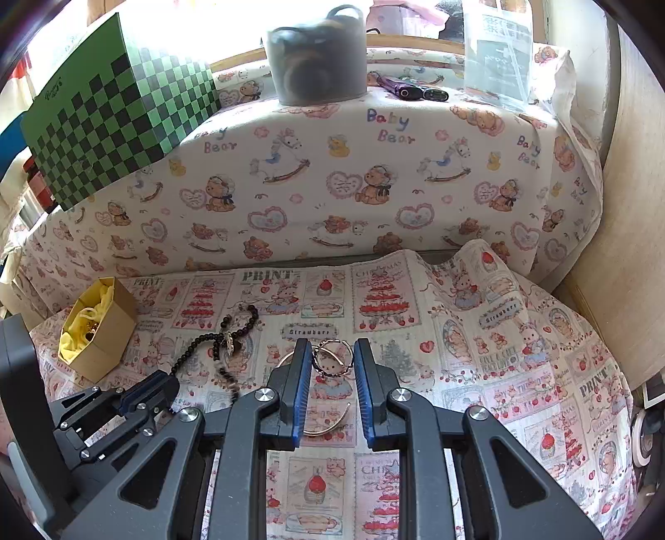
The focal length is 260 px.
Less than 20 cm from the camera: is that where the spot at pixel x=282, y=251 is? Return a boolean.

False

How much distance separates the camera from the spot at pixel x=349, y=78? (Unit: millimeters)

149

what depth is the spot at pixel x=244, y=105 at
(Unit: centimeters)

20.0

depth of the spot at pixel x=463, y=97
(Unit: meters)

0.162

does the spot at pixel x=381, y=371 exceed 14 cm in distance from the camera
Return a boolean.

False

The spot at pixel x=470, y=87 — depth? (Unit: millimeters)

171

